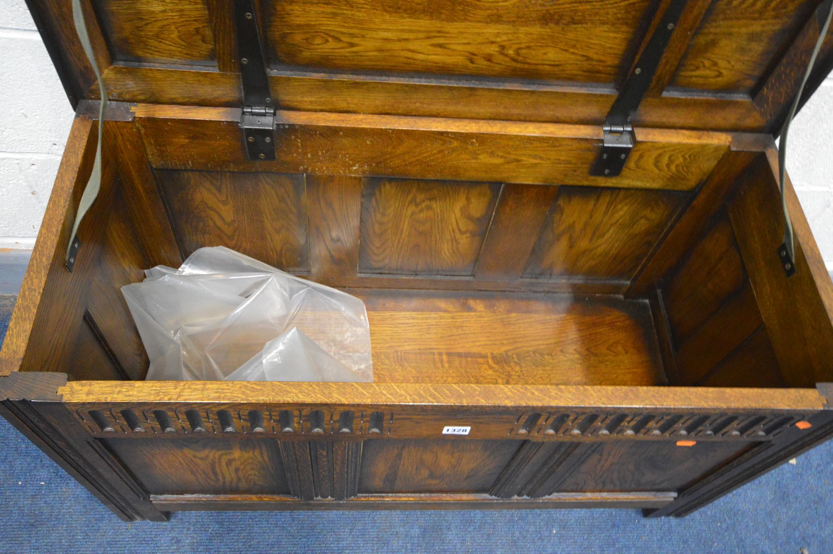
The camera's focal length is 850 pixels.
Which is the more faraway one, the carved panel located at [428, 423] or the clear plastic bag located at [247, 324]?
It would be the clear plastic bag.

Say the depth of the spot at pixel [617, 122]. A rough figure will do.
Depth: 122cm.

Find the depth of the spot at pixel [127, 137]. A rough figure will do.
I'd say 117cm.

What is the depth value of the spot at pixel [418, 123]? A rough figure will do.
Somewhere near 120cm.

